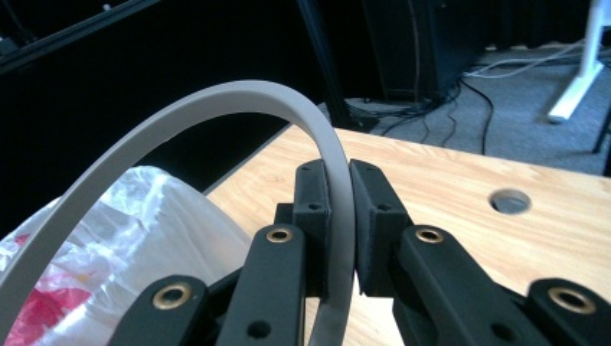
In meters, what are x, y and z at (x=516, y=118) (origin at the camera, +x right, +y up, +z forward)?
(0.989, 0.250, 1.454)

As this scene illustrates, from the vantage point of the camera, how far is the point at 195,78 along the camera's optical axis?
4.306ft

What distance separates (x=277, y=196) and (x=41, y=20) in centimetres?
95.8

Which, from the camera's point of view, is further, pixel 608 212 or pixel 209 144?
pixel 209 144

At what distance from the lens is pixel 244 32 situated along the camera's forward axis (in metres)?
1.408

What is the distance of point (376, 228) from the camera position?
76 mm

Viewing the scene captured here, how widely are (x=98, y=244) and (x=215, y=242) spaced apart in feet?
0.470

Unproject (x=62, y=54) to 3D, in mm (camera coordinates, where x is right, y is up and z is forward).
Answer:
(-772, 377, 990)

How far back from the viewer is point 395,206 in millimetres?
78

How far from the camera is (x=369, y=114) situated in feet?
6.022

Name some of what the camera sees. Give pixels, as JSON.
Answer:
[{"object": "ring", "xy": [218, 108]}, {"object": "bag", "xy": [136, 216]}]

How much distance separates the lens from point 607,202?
0.388 meters

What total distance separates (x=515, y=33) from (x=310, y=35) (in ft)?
4.186

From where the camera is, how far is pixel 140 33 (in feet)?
3.670

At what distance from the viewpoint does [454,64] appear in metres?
1.708

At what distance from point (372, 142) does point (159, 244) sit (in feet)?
1.637

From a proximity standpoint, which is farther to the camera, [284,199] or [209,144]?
[209,144]

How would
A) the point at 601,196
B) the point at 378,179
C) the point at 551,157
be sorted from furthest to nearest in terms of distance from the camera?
the point at 551,157 > the point at 601,196 > the point at 378,179
